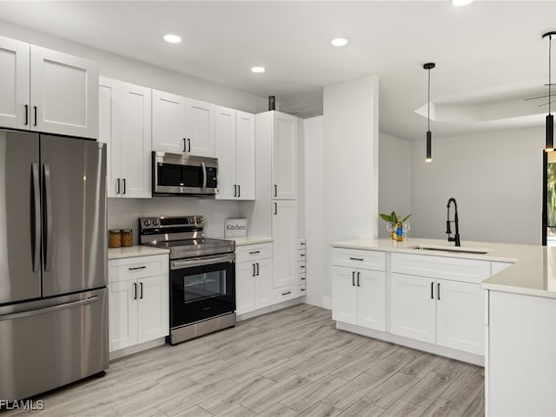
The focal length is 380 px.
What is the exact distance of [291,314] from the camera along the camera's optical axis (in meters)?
4.51

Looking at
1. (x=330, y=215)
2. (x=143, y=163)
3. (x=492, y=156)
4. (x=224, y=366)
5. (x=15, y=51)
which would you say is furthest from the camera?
(x=492, y=156)

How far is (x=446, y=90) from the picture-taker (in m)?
4.77

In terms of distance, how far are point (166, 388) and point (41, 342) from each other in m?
0.89

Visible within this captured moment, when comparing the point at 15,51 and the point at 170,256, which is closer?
the point at 15,51

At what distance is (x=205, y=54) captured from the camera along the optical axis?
12.1 ft

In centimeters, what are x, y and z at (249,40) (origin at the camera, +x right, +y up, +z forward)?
(-25, 149, 335)

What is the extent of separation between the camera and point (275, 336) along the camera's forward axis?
3.77 m

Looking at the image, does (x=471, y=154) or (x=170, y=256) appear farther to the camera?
(x=471, y=154)

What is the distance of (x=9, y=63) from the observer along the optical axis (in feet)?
8.33

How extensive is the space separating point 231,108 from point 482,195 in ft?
17.1

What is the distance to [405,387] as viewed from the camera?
8.83 feet

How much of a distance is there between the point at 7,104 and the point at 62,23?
1021 millimetres

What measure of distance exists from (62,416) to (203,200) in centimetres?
260

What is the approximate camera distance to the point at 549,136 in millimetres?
2887

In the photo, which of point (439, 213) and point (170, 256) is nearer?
point (170, 256)

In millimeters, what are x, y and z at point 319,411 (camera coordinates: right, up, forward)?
(266, -1290, 2381)

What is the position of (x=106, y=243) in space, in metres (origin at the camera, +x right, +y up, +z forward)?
(-1.32, -0.27, 2.93)

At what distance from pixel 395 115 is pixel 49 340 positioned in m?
5.47

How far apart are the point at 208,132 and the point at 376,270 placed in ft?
7.58

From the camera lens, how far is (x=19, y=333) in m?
2.47

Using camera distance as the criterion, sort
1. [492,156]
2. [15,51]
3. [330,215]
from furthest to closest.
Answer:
[492,156]
[330,215]
[15,51]

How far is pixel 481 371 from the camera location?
2909mm
